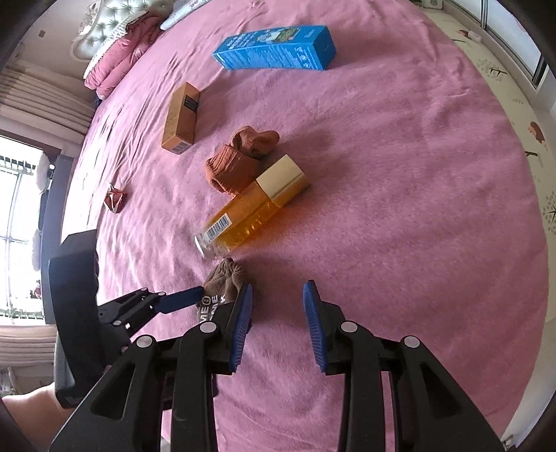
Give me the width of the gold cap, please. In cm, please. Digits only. 3.4
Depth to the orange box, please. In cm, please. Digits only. 24.4
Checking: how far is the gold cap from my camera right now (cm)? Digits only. 17.1
